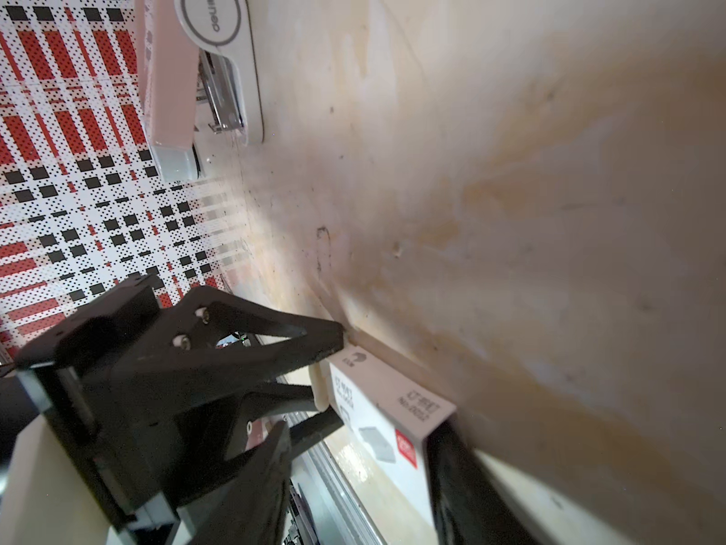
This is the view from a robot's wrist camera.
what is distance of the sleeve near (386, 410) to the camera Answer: 0.092 m
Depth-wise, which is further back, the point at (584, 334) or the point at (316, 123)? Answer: The point at (316, 123)
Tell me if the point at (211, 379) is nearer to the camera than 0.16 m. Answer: Yes
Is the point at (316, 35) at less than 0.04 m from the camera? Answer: No
